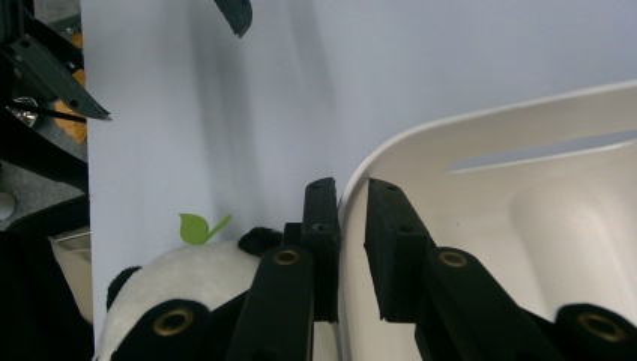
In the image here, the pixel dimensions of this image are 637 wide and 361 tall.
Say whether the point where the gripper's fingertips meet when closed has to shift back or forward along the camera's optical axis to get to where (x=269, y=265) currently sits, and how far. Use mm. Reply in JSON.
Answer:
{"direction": "back", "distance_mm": 44}

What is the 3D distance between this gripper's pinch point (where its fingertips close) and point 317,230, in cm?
3.5

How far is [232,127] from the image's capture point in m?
0.268

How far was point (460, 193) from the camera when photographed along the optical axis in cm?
21.2

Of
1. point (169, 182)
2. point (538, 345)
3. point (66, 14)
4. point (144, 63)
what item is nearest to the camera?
point (538, 345)

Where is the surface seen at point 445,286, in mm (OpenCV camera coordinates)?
(24, 20, 62)

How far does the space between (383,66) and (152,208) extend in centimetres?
21.8

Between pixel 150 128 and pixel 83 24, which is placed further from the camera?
pixel 83 24

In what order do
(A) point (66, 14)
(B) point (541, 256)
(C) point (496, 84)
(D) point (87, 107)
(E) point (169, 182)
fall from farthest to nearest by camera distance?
1. (A) point (66, 14)
2. (E) point (169, 182)
3. (C) point (496, 84)
4. (B) point (541, 256)
5. (D) point (87, 107)

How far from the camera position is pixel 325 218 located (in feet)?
0.273

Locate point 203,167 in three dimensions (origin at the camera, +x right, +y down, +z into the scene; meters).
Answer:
(-0.092, -0.011, 0.264)

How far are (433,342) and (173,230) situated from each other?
235 mm

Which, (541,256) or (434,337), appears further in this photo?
(541,256)

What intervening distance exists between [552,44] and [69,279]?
0.506 m

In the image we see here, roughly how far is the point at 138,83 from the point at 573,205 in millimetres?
351

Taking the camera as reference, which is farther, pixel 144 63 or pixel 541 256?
pixel 144 63

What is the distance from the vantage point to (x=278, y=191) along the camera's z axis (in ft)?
0.820

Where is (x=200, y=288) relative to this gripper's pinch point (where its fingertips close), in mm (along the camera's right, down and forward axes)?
(-63, 41, 37)

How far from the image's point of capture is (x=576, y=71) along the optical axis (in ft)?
0.767

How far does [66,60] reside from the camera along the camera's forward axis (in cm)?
112.8

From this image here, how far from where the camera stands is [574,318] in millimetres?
55

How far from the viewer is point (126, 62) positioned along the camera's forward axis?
298 mm

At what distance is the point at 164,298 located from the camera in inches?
5.80

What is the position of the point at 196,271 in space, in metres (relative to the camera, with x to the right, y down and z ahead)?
(-0.058, 0.043, 0.156)

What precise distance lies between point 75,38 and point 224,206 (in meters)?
1.030

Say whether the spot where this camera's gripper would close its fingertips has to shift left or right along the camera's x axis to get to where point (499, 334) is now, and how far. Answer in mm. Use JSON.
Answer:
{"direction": "right", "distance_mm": 19}

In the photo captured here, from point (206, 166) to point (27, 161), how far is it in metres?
0.334
